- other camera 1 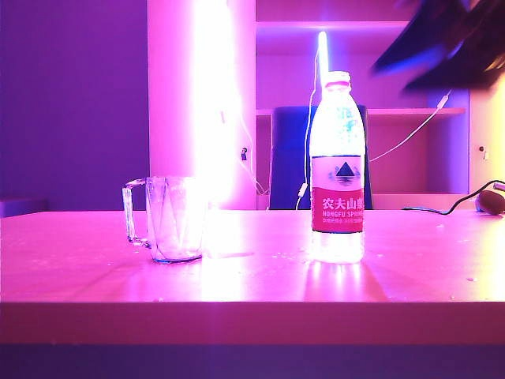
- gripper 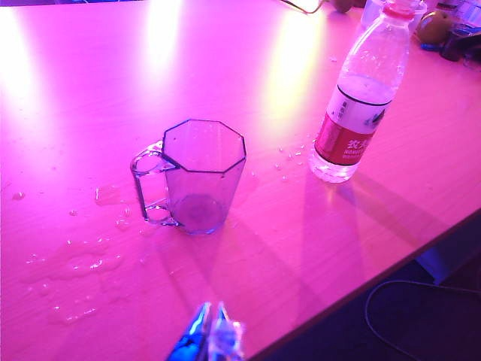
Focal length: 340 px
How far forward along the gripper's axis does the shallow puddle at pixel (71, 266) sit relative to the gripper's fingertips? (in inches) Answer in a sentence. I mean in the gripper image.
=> The shallow puddle at pixel (71, 266) lies ahead of the gripper tips, along the gripper axis, by 7.0 in.
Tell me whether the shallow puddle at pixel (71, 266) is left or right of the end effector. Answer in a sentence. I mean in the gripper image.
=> In the photo, the shallow puddle at pixel (71, 266) is found to the left of the gripper.
